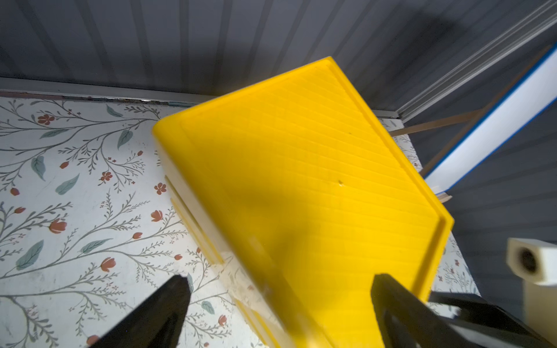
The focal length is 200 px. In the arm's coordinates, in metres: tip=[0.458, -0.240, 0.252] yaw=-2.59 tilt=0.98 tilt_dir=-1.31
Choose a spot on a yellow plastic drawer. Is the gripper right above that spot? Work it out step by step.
Yellow plastic drawer: at (302, 193)
Where the gripper would land: (268, 283)
Gap right in the image ≈ 0.023 m
Gap up in the image ≈ 0.051 m
Image right, in the arm's axes = (cos(yaw), sin(yaw)) = (cos(-2.59), sin(-2.59)) = (-0.852, -0.524)
Image up, in the arm's axes = (-sin(yaw), cos(yaw)) = (0.524, -0.852)
Move = gap right · image right + gap up · image up = 0.023 · (-0.852, -0.524) + 0.051 · (0.524, -0.852) = (0.007, -0.056) m
Target = tip + move = (0.458, -0.240) + (0.007, -0.056) = (0.465, -0.296) m
Length of the move = √(0.007² + (-0.056)²) = 0.056 m
Lined up (within 0.02 m)? 0.056 ≥ 0.02, so no
